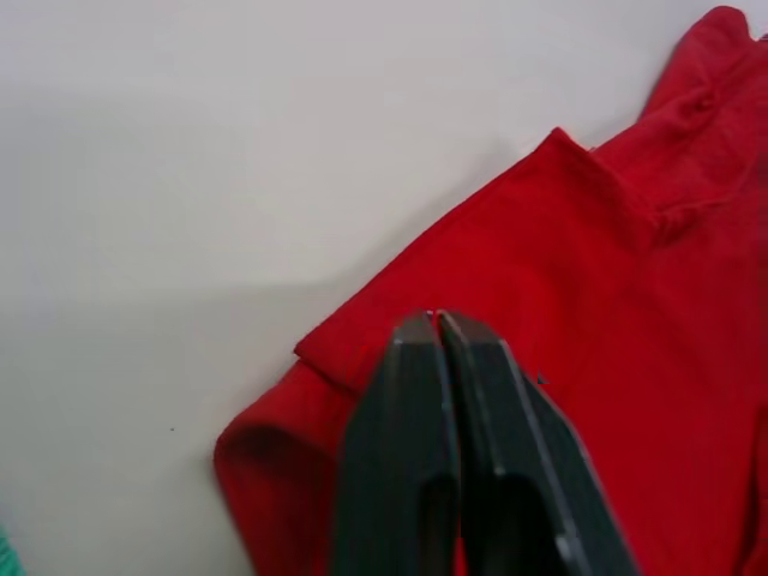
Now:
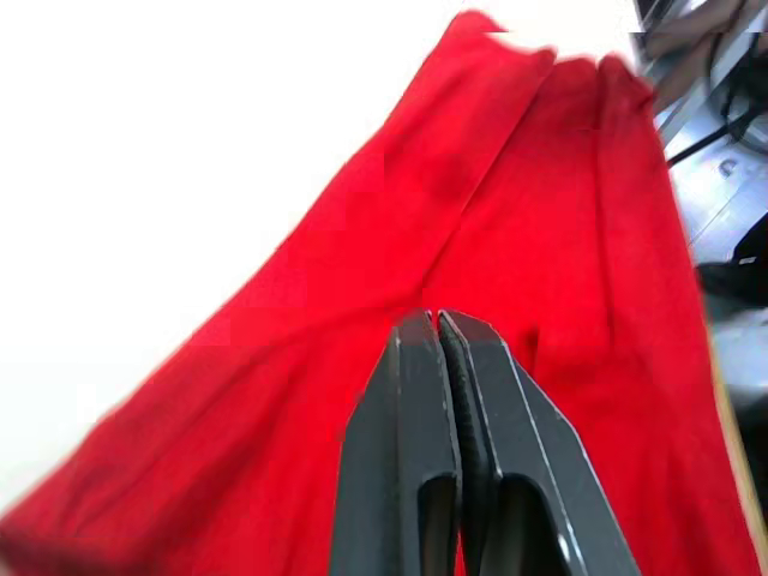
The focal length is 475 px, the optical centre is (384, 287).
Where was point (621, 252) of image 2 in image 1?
out of view
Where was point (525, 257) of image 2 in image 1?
out of view
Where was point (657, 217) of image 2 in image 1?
out of view
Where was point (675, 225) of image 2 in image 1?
out of view
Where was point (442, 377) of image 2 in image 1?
on the gripper
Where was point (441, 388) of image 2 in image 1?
on the gripper
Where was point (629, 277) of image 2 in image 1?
out of view
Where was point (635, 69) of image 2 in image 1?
out of view
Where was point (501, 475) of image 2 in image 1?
on the gripper
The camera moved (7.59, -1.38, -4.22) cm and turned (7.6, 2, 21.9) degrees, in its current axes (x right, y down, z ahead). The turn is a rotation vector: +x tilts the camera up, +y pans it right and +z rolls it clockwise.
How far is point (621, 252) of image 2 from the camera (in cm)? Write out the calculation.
Match in image 1: out of view, so can't triangulate
Depth ≈ 22.8 cm
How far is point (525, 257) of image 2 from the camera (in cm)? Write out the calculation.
Match in image 1: out of view, so can't triangulate
Depth ≈ 21.8 cm
